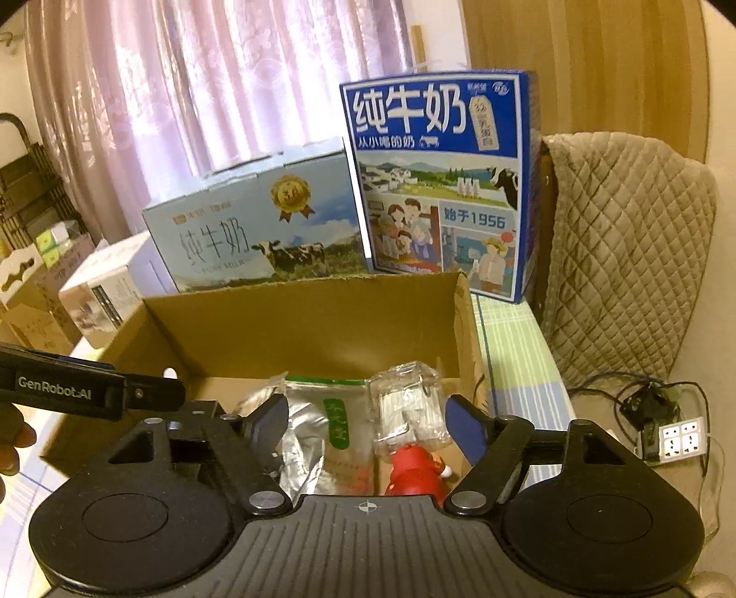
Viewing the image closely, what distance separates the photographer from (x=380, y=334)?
0.308m

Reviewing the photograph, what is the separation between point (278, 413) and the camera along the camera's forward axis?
11.9 cm

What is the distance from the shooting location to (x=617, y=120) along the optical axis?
0.361m

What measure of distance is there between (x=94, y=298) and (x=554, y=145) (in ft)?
2.352

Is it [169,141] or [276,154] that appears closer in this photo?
[276,154]

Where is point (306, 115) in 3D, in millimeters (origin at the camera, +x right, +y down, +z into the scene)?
(-232, -760, 1118)

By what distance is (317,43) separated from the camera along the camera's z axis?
3.037 feet

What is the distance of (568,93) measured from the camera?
351 mm

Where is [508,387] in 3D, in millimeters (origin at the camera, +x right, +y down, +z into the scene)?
(141, 69, 319)

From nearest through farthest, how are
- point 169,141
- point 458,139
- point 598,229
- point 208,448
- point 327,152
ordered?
1. point 208,448
2. point 458,139
3. point 327,152
4. point 598,229
5. point 169,141

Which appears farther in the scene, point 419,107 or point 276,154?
point 276,154

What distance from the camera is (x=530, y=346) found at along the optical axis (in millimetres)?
354

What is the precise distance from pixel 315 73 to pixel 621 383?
4.380 feet

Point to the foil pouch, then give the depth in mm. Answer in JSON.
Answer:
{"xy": [313, 428], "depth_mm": 271}

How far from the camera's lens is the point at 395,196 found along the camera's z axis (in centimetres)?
41.4

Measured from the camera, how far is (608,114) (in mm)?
359

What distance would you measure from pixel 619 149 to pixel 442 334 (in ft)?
1.344

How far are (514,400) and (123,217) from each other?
1.792 metres
